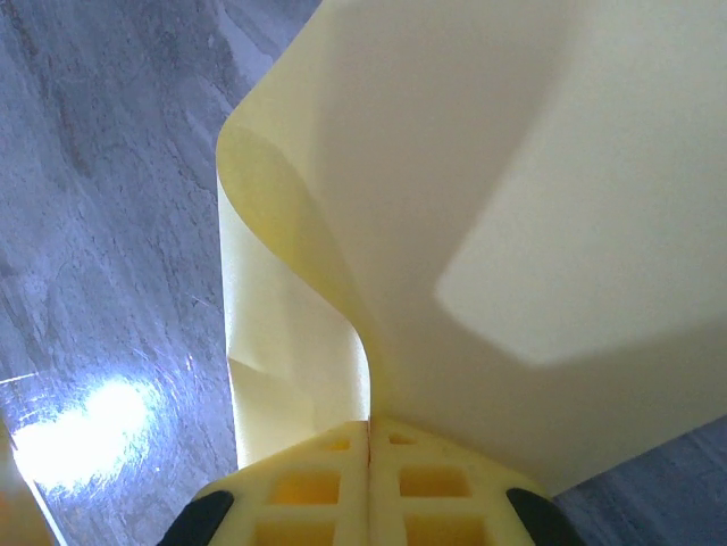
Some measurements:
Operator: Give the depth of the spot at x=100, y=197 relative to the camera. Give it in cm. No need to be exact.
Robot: 15cm
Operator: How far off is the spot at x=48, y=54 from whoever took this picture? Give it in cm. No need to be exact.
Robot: 15cm
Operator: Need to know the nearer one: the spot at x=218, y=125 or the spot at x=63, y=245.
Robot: the spot at x=218, y=125
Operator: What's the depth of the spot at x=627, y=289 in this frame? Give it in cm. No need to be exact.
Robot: 6cm
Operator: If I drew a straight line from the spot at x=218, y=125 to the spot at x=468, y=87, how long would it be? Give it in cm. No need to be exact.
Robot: 6cm
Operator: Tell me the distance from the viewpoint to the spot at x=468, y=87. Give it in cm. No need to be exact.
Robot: 7cm
